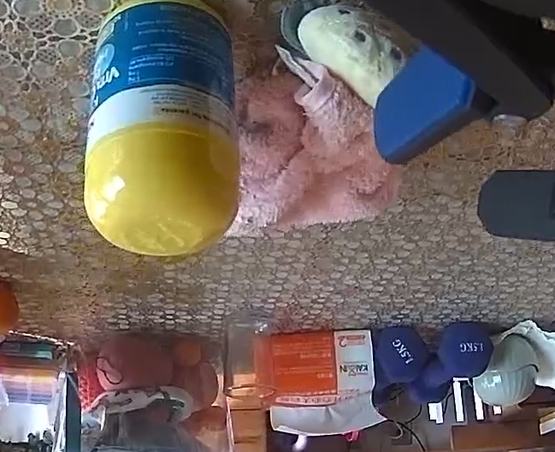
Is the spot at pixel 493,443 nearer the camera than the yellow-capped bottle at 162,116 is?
nope

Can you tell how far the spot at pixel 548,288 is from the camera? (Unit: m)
It's roughly 0.620 m from the lens.

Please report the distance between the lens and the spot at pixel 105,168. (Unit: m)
0.223 m.

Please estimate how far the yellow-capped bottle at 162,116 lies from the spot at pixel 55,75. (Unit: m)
Somewhere around 0.116 m.

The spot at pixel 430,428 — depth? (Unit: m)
The depth is 2.063 m.

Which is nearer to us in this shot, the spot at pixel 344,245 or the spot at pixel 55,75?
I'd say the spot at pixel 55,75.

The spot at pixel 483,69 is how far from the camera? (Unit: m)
It's about 0.081 m away.

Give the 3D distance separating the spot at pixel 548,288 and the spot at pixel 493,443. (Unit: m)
Straight line: 1.561 m.

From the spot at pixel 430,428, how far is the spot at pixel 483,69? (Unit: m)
Straight line: 2.161 m.

